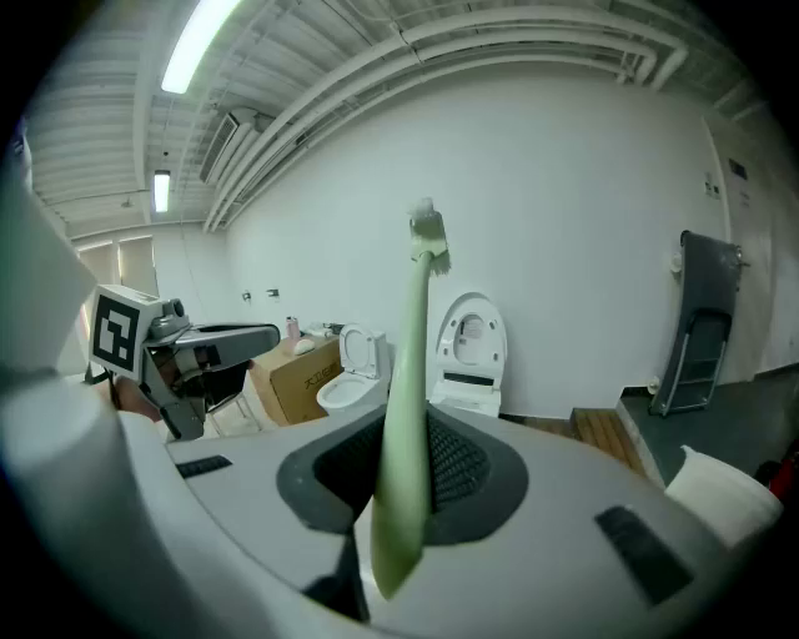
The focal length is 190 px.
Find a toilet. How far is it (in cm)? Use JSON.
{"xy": [472, 342], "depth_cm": 113.6}
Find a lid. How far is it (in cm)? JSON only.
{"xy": [356, 340], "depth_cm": 142.9}
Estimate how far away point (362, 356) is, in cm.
141.0
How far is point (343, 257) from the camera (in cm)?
161.8
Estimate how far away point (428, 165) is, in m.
1.095
